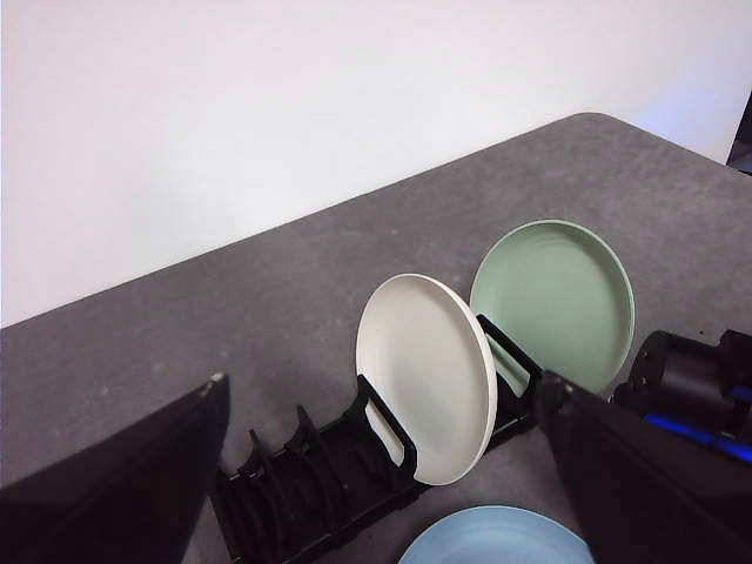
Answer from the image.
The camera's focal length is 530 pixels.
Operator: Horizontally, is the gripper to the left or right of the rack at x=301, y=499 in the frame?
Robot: right
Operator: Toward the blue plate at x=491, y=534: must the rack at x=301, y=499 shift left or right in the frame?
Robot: right
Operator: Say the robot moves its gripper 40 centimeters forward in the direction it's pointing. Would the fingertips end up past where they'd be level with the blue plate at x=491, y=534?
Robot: yes
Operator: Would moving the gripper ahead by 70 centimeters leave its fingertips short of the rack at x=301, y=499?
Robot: no
